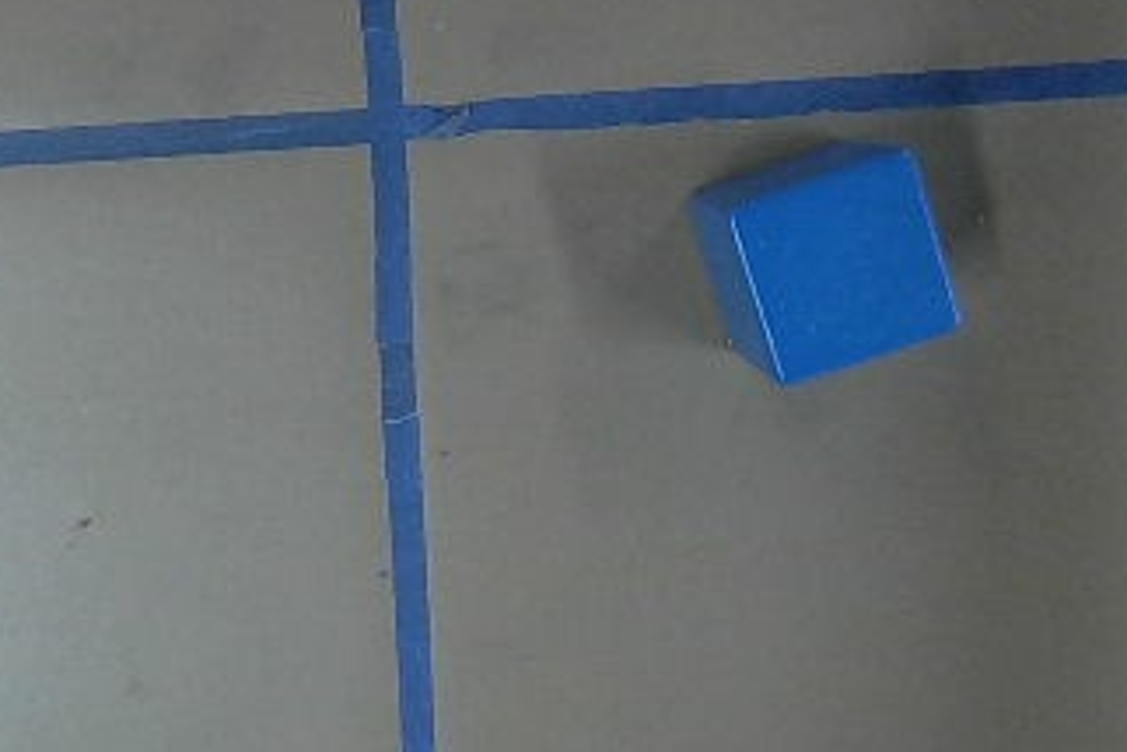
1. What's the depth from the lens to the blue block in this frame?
Around 41.0 centimetres.
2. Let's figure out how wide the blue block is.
Approximately 5.6 centimetres.
